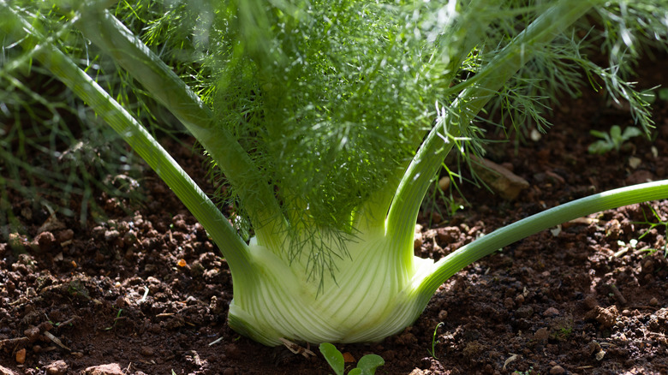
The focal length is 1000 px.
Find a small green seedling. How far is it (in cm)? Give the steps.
Location: (612, 139)
Edges: (587, 149), (640, 129)
Apparent size = sqrt((640 - 587)^2 + (149 - 129)^2) = 57 px
True size: about 3.6 cm
Depth = focal length * true size / apparent size = 1000 * 3.6 / 57 = 63.2 cm
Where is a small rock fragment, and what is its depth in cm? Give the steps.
Location: (499, 178)
Edges: (474, 163), (521, 191)
Apparent size = sqrt((521 - 474)^2 + (191 - 163)^2) = 55 px
True size: about 3.3 cm
Depth = focal length * true size / apparent size = 1000 * 3.3 / 55 = 60.0 cm
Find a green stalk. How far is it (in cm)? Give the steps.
Location: (188, 116)
Edges: (89, 6), (283, 227)
Apparent size = sqrt((283 - 89)^2 + (227 - 6)^2) = 294 px
True size: about 13.6 cm
Depth = focal length * true size / apparent size = 1000 * 13.6 / 294 = 46.3 cm
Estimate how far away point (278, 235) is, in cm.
49.6
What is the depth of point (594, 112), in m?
0.685
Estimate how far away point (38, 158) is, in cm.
61.6
